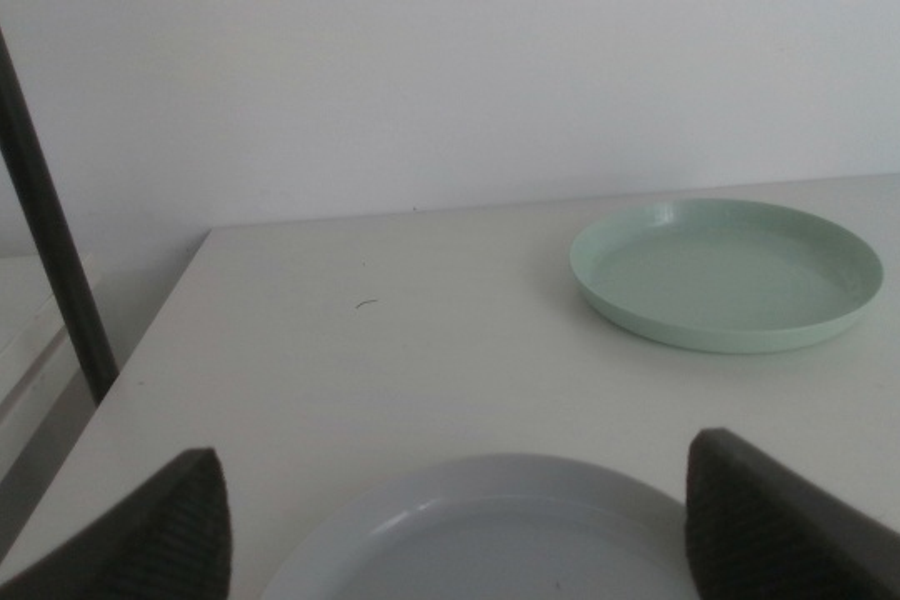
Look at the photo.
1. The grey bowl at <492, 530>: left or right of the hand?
Right.
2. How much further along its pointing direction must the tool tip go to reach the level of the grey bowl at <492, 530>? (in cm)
About 17.3 cm.
